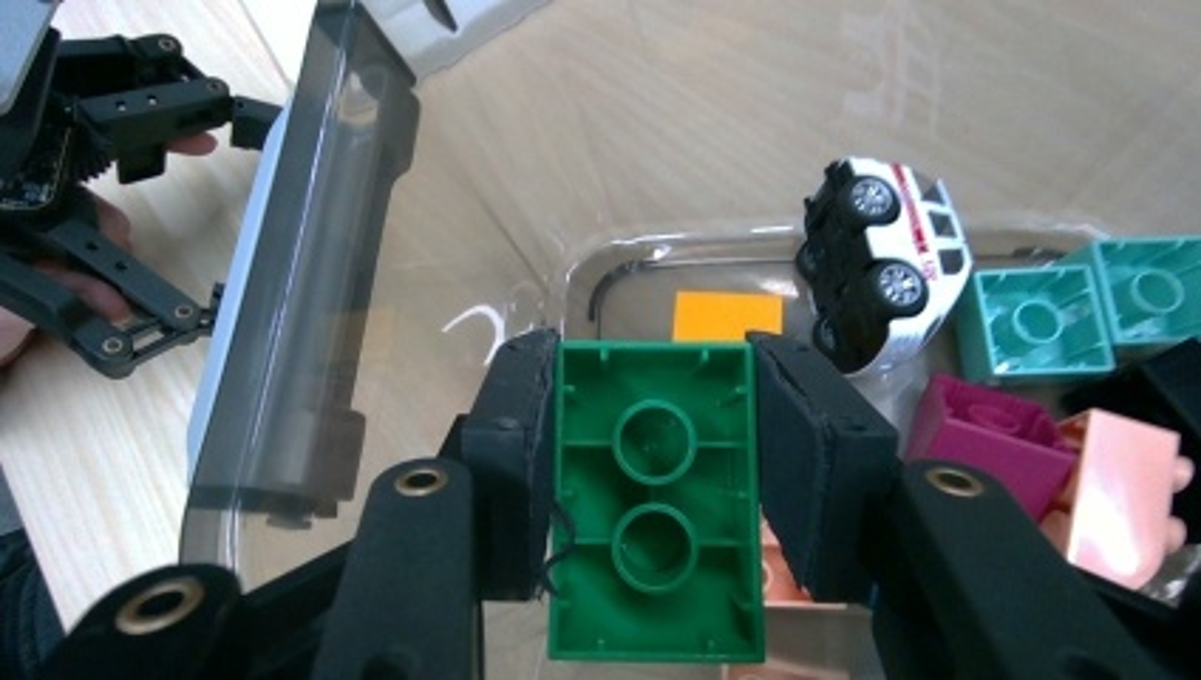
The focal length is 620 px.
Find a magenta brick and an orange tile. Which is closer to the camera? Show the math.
Magenta brick: pixel (978, 432), depth ~ 16.3 cm
Orange tile: pixel (726, 313), depth ~ 18.4 cm
Comparison: 16.3 < 18.4
Closer to the camera: magenta brick
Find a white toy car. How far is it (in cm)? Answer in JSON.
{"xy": [876, 262], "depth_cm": 17.0}
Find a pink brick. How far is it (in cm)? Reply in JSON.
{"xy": [1120, 491], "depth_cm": 15.0}
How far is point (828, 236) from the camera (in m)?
0.19
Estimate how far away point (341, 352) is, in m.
0.12
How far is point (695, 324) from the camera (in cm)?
18.5
